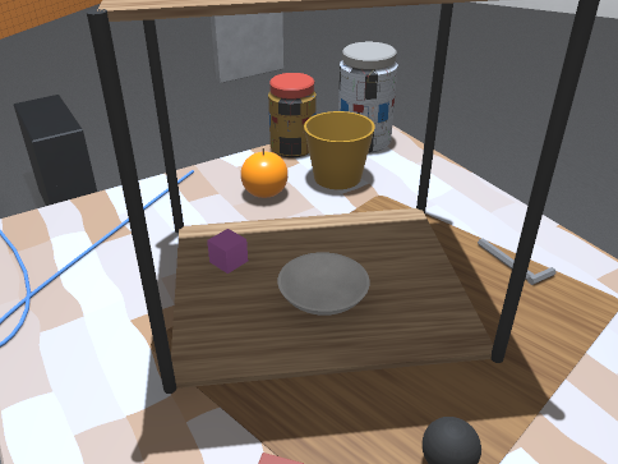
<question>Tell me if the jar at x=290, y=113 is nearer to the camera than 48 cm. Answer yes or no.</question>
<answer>No.</answer>
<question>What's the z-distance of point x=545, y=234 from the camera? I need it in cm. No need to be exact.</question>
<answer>72</answer>
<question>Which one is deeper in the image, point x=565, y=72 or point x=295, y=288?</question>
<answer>point x=295, y=288</answer>
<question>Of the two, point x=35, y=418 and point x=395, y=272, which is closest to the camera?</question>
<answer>point x=35, y=418</answer>
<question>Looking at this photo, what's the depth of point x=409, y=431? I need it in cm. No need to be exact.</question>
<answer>50</answer>
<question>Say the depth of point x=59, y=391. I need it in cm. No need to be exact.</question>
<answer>53</answer>
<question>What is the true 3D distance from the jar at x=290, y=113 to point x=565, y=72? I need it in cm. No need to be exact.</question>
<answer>47</answer>
